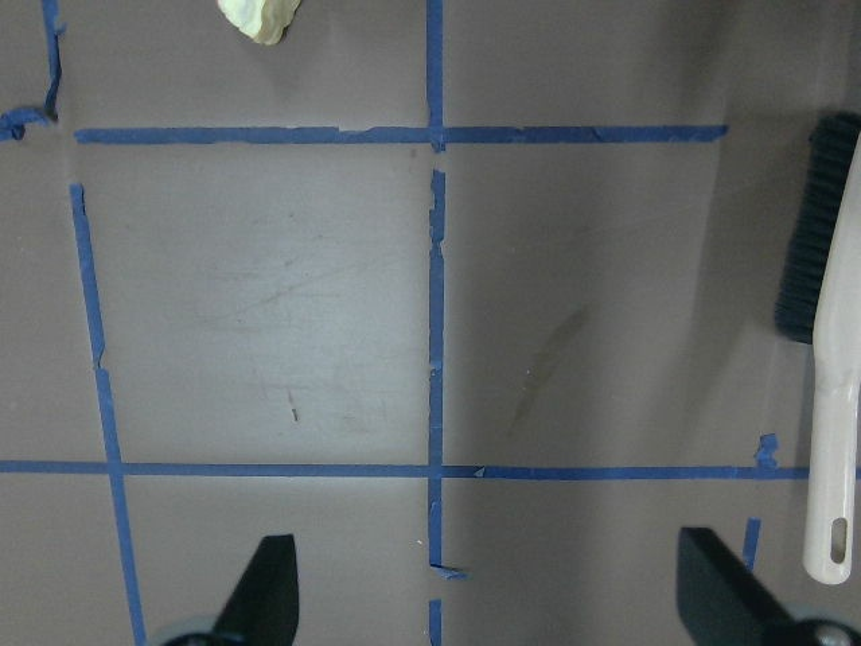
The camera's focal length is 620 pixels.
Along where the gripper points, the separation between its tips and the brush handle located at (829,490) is 0.21 meters.
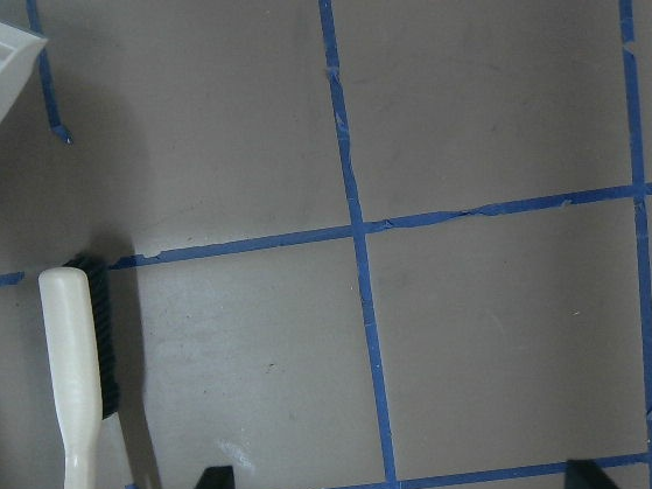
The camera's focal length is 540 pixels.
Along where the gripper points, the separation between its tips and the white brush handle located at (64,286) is 0.27 meters.
